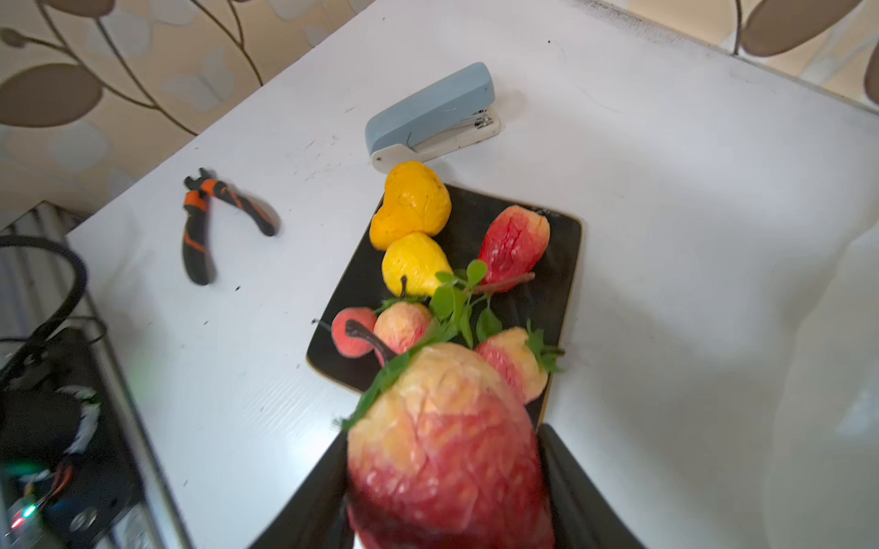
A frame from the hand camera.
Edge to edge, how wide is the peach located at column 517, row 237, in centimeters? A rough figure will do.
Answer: 5 centimeters.
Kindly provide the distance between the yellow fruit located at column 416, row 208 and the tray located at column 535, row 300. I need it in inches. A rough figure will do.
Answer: 5 inches.
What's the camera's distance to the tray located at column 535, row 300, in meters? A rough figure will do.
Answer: 0.27 meters.
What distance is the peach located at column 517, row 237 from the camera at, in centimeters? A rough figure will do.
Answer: 25 centimeters.
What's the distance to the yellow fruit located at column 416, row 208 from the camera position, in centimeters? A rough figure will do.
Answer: 26 centimeters.
